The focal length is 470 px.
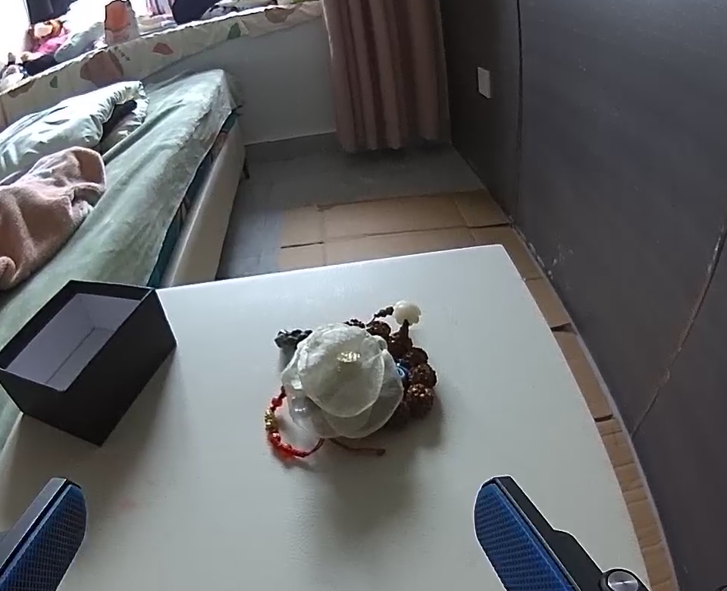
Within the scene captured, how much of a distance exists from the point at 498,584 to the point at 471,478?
0.221 feet

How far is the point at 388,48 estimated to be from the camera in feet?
4.877

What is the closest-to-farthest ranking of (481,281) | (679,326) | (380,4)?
1. (481,281)
2. (679,326)
3. (380,4)

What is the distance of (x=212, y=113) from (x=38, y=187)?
0.726 m

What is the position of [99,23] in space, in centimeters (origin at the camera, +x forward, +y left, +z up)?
(184.5, 126.5, 147.8)

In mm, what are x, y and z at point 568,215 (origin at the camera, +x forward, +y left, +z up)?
(950, -455, 182)

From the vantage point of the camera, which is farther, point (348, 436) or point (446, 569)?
point (348, 436)

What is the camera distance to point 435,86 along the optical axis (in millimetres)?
1623

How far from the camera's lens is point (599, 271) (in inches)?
33.35

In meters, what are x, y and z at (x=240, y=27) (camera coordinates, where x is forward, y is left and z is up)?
(1.507, 0.407, 1.019)

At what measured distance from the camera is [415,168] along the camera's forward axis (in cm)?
167.1

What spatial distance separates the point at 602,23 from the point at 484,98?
2.358 feet

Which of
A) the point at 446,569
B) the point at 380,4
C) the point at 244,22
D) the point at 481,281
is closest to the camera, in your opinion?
the point at 446,569

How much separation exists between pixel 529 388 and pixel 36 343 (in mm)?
387

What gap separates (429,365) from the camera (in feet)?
1.076

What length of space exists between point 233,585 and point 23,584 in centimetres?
18.2

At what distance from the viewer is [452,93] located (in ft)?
5.497

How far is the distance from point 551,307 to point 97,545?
1012mm

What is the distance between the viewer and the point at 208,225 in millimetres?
1022

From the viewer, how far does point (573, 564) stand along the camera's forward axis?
7.2cm

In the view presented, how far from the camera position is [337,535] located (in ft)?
0.759

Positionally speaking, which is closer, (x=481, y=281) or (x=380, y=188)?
(x=481, y=281)
